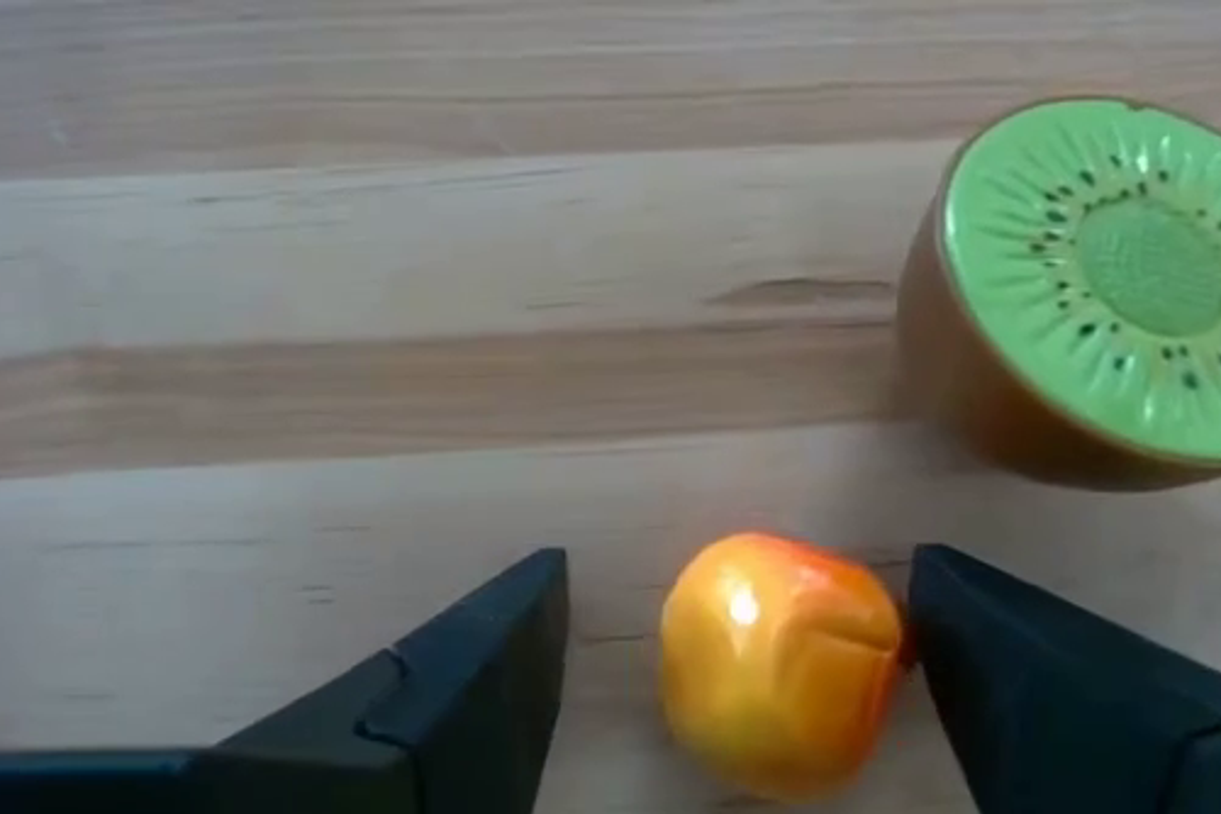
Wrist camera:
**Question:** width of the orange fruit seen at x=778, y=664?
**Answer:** 0.028 m.

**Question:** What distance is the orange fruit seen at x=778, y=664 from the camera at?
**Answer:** 0.084 m.

